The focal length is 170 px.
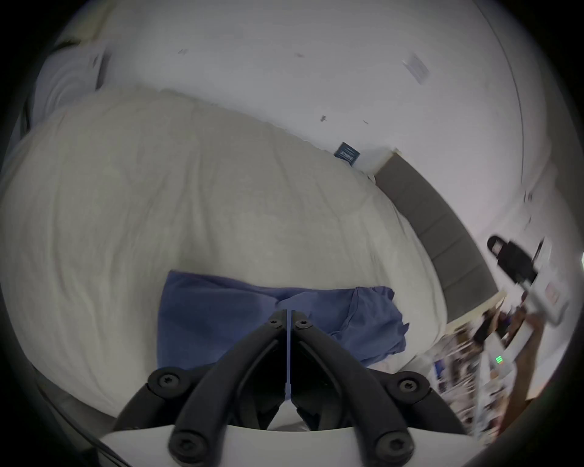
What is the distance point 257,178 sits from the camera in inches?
15.84

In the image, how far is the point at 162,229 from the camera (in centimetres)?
20.5

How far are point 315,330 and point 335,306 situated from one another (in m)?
0.213

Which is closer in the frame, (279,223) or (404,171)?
(279,223)

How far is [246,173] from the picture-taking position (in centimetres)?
39.3

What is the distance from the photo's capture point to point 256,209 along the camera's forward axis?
0.338 meters

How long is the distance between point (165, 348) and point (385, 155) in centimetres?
155.1

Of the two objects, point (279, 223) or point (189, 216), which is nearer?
point (189, 216)

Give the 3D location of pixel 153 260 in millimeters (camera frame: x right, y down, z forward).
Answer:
(-179, 34, 175)

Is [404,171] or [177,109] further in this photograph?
[404,171]

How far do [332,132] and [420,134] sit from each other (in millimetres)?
797

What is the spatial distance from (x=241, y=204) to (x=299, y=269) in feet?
0.543

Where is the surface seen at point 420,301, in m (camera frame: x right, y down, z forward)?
(0.477, 0.250, 0.499)

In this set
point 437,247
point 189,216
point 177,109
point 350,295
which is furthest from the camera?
point 437,247

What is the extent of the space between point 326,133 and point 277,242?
1.027 metres

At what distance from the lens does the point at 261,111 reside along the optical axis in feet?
2.838

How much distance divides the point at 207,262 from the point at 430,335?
74.2 centimetres

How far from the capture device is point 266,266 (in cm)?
27.3

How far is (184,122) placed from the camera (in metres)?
0.403

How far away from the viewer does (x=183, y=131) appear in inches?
14.60

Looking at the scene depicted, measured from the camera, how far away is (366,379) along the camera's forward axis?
0.044 m

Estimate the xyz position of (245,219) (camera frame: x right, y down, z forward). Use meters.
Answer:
(-0.084, -0.026, 0.306)

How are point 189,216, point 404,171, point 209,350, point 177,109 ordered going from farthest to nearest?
point 404,171, point 177,109, point 189,216, point 209,350
